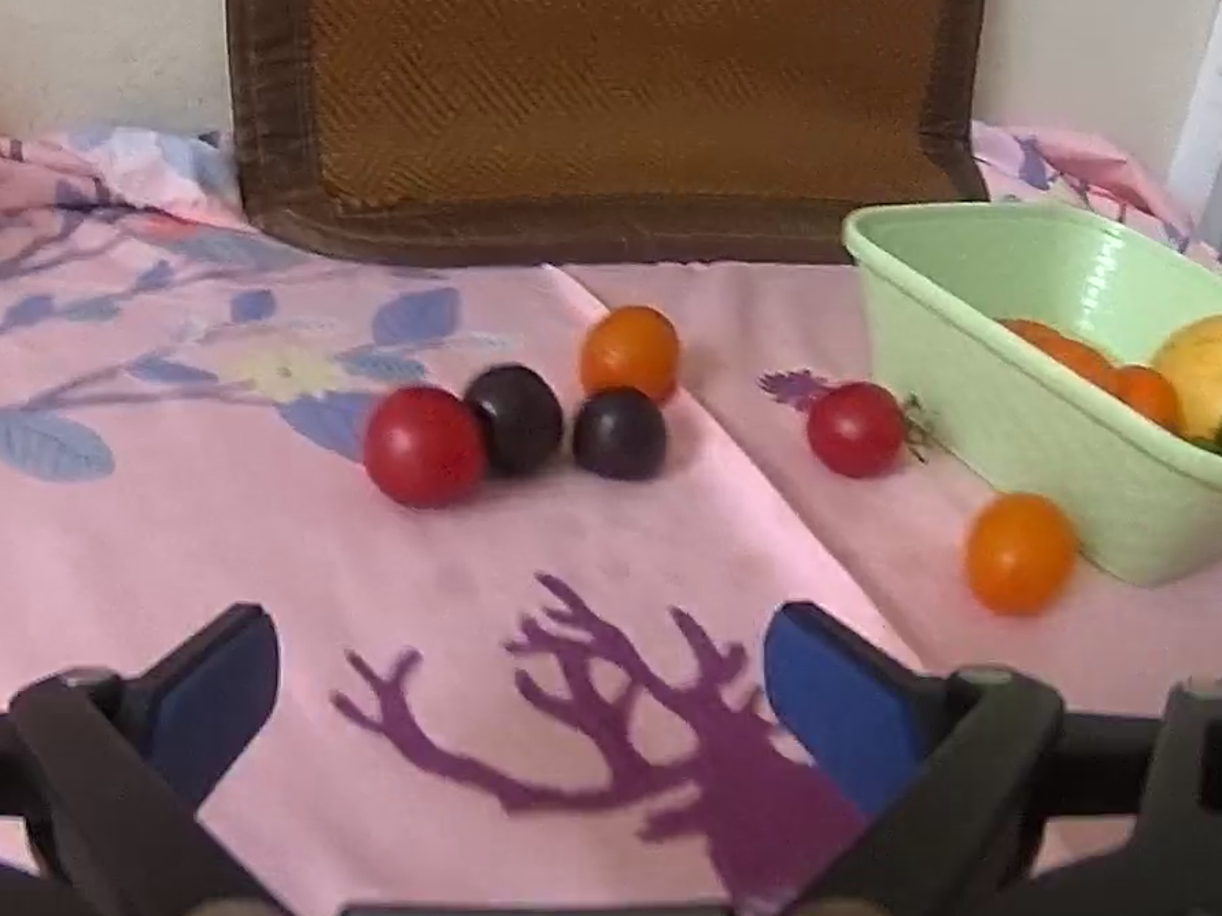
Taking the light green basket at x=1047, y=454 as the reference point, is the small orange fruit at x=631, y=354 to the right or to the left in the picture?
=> left
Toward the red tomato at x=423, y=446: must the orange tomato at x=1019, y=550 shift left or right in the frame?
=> left
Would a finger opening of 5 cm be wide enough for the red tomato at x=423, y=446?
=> yes
